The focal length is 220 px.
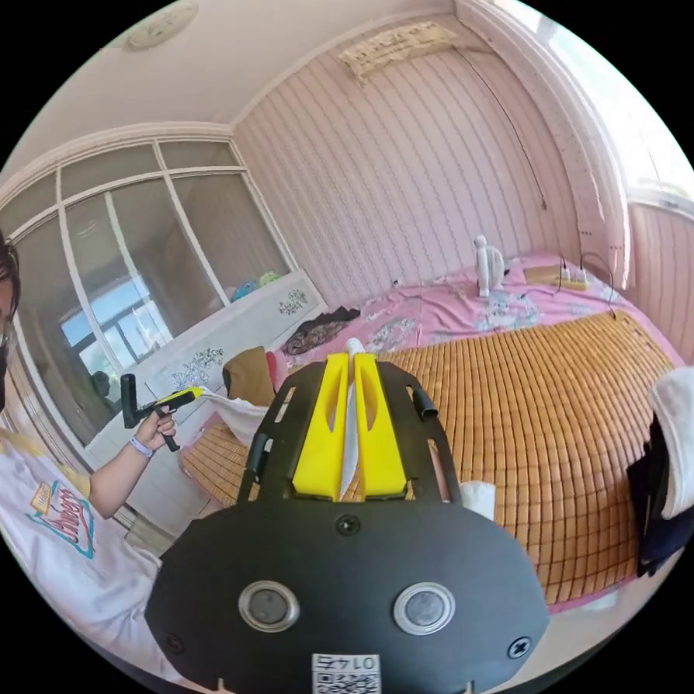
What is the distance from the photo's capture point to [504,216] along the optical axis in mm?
1279

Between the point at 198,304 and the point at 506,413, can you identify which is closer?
the point at 506,413

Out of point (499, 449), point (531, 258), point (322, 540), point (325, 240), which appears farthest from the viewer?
point (325, 240)

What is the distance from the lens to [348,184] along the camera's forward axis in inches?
64.10

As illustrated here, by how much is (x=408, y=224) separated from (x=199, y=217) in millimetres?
1846

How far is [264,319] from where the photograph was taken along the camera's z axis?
1.778m

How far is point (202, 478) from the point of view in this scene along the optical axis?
738mm

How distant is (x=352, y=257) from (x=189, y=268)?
1.465m

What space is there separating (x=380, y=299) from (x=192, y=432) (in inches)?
68.84

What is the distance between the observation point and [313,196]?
179.6cm

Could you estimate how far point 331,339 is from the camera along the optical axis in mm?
1490

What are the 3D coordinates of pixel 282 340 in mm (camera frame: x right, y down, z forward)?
(-565, -59, 1846)

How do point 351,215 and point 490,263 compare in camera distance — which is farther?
point 351,215

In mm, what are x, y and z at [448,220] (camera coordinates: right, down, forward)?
(826, -1038, 1503)

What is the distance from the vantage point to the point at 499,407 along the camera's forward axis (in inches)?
19.26

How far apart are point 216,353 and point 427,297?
5.030ft

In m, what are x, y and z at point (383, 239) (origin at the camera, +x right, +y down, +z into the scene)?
(0.321, -0.964, 1.807)

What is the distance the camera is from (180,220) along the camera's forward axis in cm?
125.8

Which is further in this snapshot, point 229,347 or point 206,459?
point 229,347

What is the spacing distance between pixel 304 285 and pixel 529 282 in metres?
1.965

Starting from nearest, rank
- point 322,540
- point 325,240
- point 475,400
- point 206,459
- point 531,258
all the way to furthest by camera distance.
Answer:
point 322,540
point 475,400
point 206,459
point 531,258
point 325,240

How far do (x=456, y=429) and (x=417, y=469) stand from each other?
1.797 ft

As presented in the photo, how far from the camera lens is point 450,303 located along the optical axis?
1.168 m
